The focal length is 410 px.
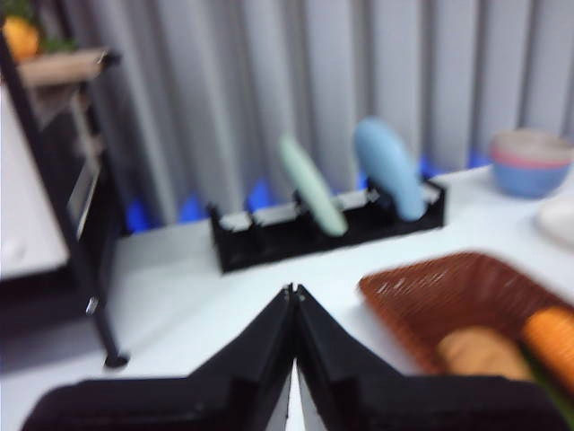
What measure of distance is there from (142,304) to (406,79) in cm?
67.8

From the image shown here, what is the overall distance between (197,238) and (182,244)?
30mm

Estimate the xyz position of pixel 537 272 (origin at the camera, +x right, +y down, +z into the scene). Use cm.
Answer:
(34.5, 8.0, 58.0)

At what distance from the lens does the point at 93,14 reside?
2.259ft

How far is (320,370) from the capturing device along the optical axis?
8.1 cm

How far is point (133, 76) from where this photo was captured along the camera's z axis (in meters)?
0.698

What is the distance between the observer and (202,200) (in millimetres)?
835

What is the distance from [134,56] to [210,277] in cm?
39.6

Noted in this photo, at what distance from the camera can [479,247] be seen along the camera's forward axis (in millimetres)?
651

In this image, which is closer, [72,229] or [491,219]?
[72,229]

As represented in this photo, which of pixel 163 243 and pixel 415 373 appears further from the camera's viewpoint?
pixel 163 243

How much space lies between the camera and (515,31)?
2.929 ft

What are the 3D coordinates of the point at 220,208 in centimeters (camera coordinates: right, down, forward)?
(-15.3, -1.5, 84.3)

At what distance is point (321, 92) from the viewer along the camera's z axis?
83.3cm

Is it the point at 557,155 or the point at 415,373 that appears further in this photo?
the point at 557,155

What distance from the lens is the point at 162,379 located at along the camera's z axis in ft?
0.188

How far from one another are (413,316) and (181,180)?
0.526m

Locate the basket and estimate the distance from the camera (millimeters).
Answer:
(448, 296), 525 millimeters
